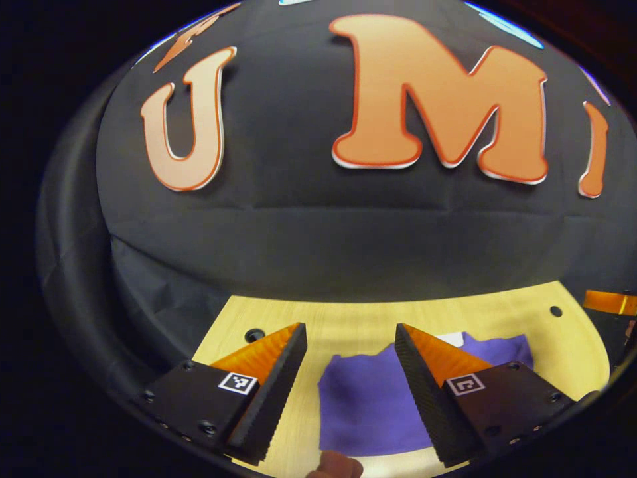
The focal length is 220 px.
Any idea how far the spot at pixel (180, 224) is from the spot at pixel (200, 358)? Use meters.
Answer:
0.37 meters
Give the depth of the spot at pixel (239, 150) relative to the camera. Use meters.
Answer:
0.28 meters
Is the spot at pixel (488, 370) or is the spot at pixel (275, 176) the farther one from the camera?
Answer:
The spot at pixel (275, 176)
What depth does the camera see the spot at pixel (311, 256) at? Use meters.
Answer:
0.38 meters
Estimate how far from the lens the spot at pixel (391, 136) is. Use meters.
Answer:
0.22 meters
